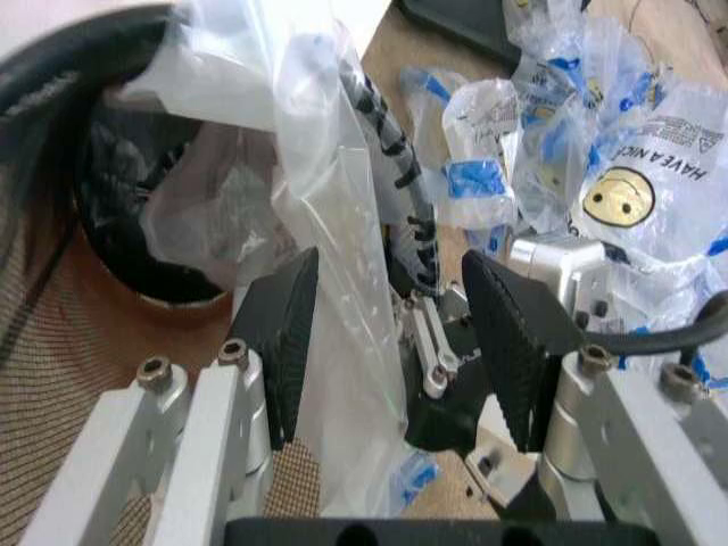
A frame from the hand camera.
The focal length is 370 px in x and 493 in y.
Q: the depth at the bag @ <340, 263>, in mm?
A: 169 millimetres
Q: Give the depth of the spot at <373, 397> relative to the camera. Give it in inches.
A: 7.3 inches
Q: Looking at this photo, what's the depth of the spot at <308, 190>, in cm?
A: 15.9 centimetres
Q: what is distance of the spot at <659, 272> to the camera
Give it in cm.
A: 63.0 centimetres
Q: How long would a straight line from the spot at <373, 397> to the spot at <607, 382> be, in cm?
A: 12.3 centimetres
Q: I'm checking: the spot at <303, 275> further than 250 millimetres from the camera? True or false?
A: False
